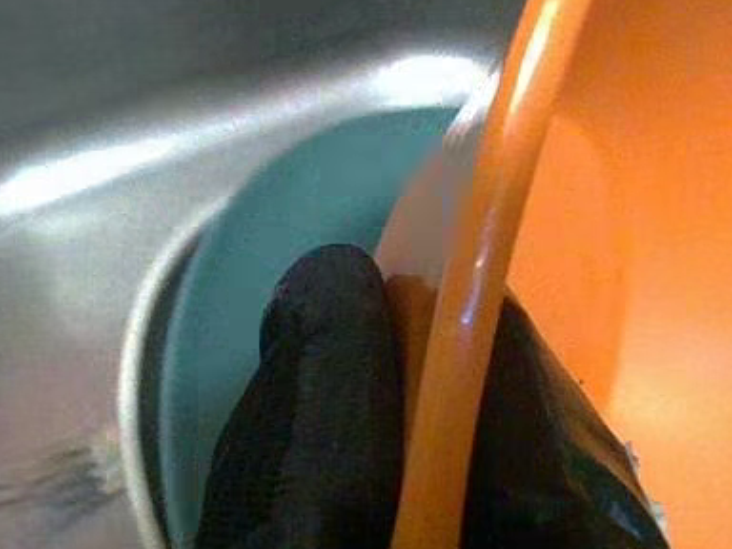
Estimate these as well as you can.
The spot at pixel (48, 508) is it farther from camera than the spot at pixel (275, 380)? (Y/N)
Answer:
Y.
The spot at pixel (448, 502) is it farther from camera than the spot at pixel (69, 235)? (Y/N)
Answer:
N.
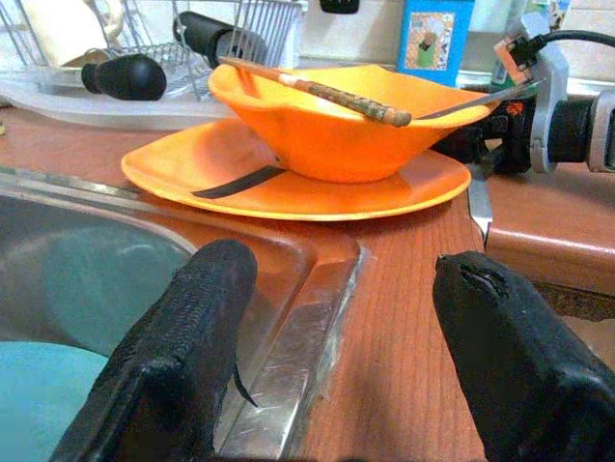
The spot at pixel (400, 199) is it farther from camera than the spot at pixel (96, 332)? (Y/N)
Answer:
N.
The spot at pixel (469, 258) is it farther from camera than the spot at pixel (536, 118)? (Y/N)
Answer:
N.
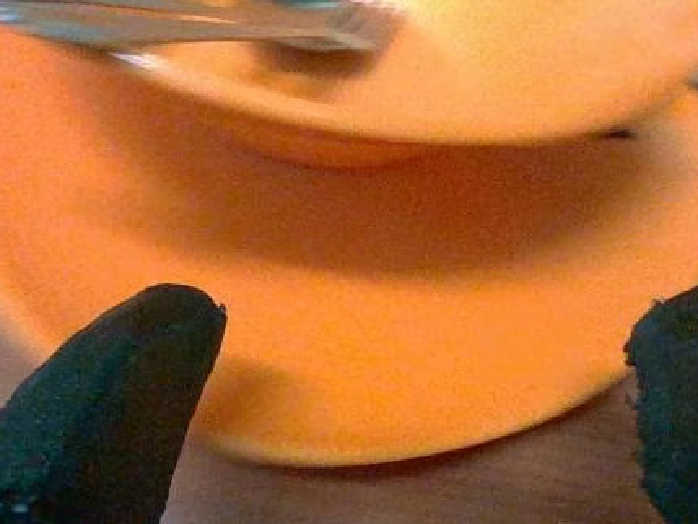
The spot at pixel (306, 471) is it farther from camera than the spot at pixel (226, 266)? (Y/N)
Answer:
N.
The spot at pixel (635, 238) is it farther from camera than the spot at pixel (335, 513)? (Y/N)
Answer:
Y.
